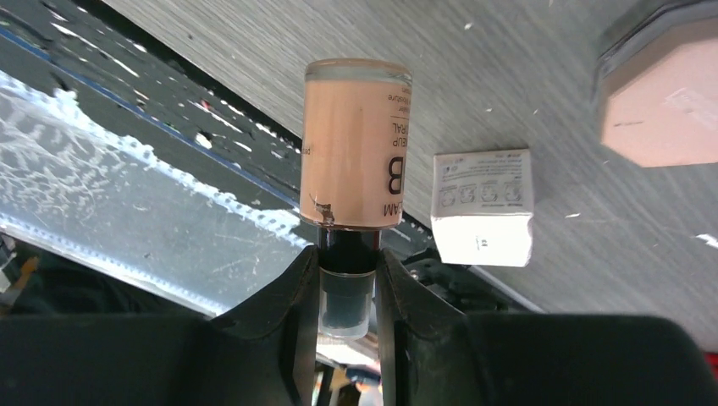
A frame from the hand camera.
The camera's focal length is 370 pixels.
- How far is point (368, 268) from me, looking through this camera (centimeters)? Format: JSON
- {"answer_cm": 13.0}
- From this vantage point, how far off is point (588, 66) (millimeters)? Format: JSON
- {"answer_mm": 166}
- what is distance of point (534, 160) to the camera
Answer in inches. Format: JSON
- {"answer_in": 8.6}
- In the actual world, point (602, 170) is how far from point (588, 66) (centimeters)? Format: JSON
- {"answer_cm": 7.5}
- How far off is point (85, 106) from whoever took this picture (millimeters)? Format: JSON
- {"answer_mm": 268}
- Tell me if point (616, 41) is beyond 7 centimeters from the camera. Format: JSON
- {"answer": true}
